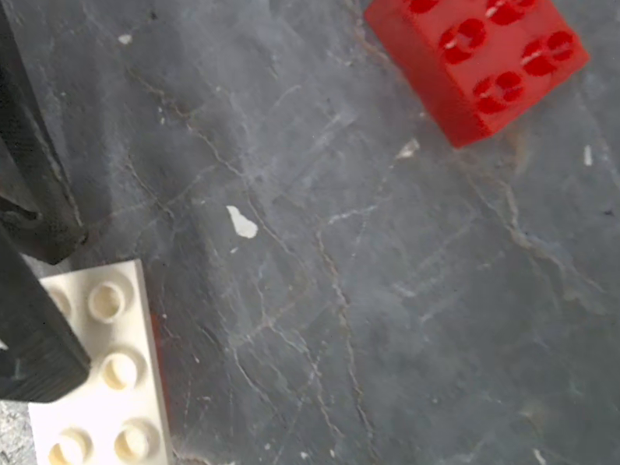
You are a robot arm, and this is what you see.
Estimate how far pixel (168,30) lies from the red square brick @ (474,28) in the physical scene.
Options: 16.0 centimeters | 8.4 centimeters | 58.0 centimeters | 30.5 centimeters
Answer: 8.4 centimeters
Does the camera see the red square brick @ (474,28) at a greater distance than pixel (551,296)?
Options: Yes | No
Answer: No
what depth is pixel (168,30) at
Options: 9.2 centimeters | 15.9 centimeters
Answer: 15.9 centimeters
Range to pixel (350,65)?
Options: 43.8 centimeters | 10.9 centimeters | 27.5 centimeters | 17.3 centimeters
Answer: 17.3 centimeters
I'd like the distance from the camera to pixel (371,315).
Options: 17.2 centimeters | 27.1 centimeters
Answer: 17.2 centimeters
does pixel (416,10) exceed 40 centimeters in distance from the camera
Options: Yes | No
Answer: No
